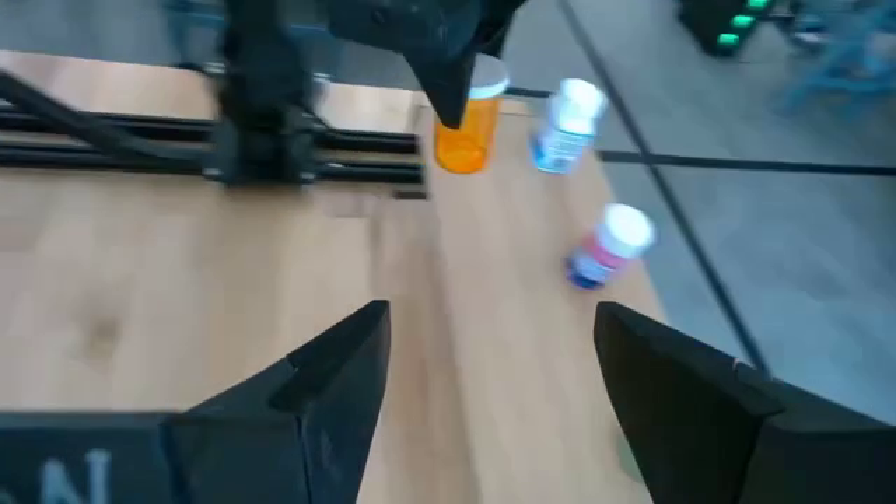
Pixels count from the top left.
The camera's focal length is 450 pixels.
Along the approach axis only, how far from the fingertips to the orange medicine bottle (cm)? The forward distance from the fingertips along the gripper's axis to the orange medicine bottle is 20.3cm.
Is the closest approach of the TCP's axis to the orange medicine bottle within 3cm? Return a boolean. True
